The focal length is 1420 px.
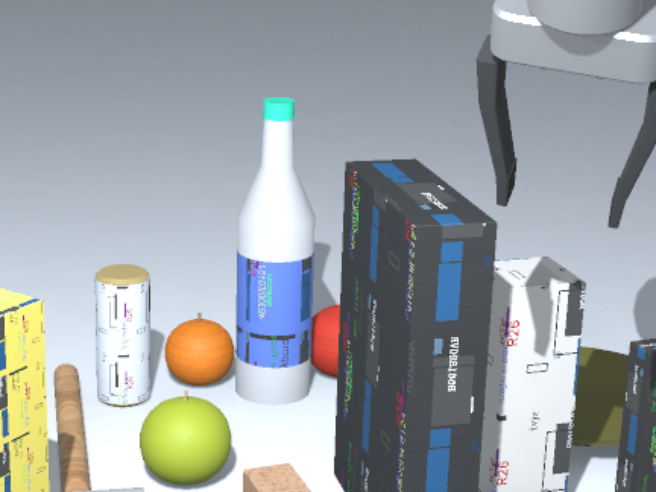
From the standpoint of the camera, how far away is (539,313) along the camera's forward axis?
115.5 centimetres

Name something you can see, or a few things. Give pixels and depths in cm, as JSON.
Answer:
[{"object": "can", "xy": [123, 334], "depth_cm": 137.0}, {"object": "box", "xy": [413, 363], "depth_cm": 105.4}]

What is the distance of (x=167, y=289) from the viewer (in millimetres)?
1726

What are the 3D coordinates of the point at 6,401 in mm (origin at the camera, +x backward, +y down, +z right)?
(-1012, 111, -230)

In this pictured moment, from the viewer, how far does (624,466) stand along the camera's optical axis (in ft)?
3.973

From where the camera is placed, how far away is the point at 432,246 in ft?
3.375

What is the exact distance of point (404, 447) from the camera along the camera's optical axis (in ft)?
3.525

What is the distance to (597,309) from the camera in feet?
5.613

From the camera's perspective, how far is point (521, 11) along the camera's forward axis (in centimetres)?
83.1

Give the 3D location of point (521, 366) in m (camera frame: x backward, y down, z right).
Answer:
(-1.165, 0.099, 0.158)

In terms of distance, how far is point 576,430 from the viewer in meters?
1.375

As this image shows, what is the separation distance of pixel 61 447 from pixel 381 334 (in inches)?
13.27
